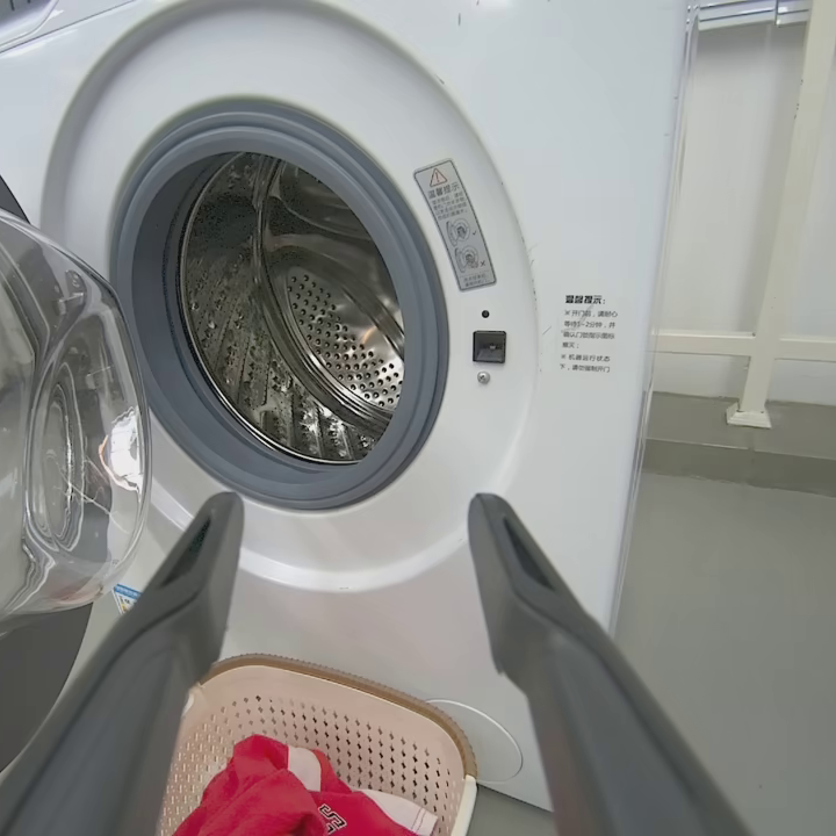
Advising a photographer using on-camera flash on two matching objects: which risks being overexposed, the white railing seen at (763,344) or the small printed notice seen at (588,315)?

the small printed notice

First claim: the small printed notice seen at (588,315) is nearer the camera than the white railing seen at (763,344). Second claim: the white railing seen at (763,344) is nearer the camera than the small printed notice seen at (588,315). Which is false, the first claim or the second claim?

the second claim

